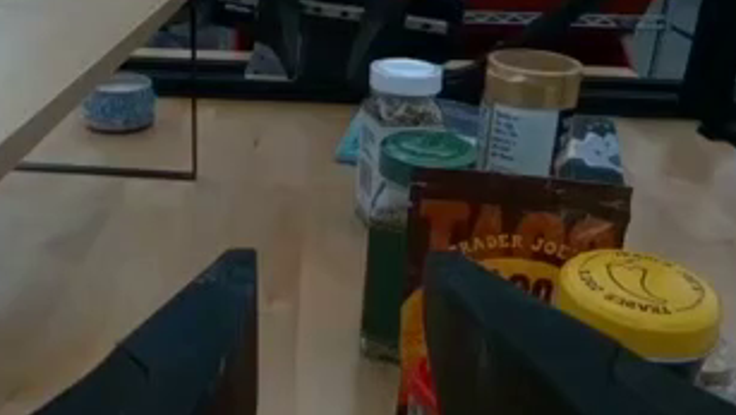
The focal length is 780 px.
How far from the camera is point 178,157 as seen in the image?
1.981 feet

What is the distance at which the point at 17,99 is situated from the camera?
0.881 ft

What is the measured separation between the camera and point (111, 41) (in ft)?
1.15

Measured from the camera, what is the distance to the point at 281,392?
365mm

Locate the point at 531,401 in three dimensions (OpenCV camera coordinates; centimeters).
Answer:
(1.5, 1.9, 7.8)

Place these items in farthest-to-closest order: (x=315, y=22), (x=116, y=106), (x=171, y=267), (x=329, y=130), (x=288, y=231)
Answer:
(x=329, y=130) → (x=116, y=106) → (x=315, y=22) → (x=288, y=231) → (x=171, y=267)

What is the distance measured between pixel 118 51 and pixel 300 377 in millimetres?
177

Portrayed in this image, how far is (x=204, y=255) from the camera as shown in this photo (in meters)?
0.47

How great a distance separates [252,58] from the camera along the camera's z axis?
2.608 feet

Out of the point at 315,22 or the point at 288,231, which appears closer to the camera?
the point at 288,231

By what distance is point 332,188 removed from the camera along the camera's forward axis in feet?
1.89

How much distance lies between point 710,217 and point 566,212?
1.111 feet

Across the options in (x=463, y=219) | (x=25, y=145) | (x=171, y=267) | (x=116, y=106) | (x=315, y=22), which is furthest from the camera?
(x=116, y=106)

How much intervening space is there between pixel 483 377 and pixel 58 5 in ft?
1.31

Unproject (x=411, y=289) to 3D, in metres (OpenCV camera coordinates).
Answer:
(0.016, 0.032, 0.317)

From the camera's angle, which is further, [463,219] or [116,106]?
[116,106]

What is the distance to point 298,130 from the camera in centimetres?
68.3

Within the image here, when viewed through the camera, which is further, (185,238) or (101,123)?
(101,123)

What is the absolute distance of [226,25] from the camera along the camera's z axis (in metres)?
0.57

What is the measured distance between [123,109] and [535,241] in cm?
44.3

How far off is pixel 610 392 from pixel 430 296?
39 mm

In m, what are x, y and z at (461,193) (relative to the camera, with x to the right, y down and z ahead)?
(0.034, -0.006, 0.297)

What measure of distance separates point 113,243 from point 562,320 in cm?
42.7
